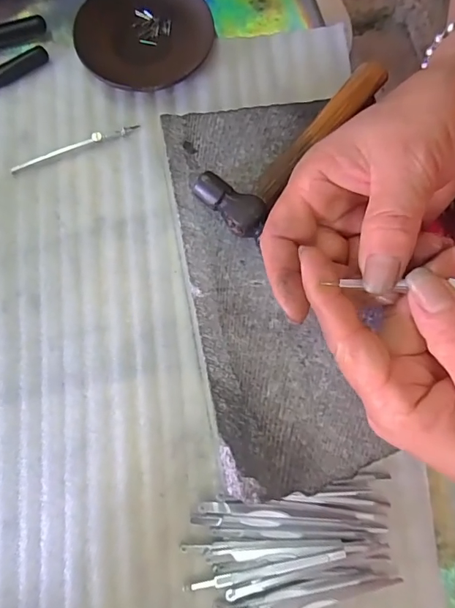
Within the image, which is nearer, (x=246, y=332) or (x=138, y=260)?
(x=246, y=332)

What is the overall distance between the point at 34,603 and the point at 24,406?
120mm

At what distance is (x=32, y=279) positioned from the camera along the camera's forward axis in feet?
1.038

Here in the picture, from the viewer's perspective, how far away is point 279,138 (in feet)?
0.974

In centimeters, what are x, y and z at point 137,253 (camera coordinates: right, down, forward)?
(-7.0, -3.9, 32.8)

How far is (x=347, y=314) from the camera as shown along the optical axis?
19.8 centimetres

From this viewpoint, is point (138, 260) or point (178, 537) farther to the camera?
point (138, 260)

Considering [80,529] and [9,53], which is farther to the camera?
[9,53]

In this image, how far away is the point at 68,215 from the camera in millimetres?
329

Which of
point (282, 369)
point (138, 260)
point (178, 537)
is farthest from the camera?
point (138, 260)

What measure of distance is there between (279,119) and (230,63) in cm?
10.4

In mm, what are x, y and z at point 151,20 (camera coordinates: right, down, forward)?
(-67, -250, 364)

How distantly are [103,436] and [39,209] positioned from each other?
7.11 inches

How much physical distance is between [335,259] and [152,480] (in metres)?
0.187

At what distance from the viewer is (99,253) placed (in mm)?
327

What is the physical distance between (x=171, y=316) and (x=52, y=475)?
135mm

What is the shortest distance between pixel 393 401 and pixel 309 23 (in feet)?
1.125

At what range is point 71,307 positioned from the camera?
12.40 inches

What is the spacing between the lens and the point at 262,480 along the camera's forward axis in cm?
25.7

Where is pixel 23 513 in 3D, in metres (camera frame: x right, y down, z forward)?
(-0.138, 0.139, 0.288)

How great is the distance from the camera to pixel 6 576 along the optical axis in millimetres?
281

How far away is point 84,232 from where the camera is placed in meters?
0.329

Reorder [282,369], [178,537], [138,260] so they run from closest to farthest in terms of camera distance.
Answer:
[282,369] < [178,537] < [138,260]
